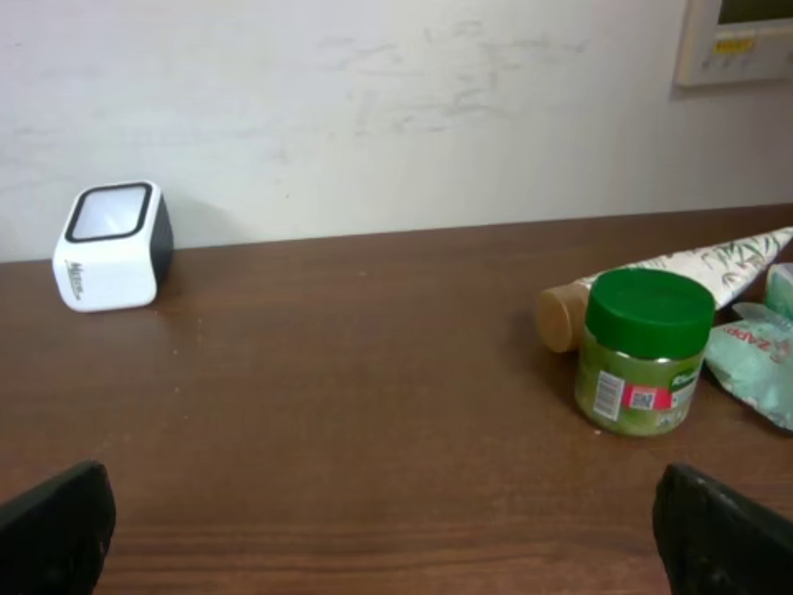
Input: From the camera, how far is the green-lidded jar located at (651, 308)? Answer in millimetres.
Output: 295 millimetres from the camera.
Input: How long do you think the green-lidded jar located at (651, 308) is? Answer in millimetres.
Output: 99 millimetres.
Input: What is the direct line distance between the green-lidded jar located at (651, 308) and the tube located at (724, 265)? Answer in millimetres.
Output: It comes to 167 millimetres.
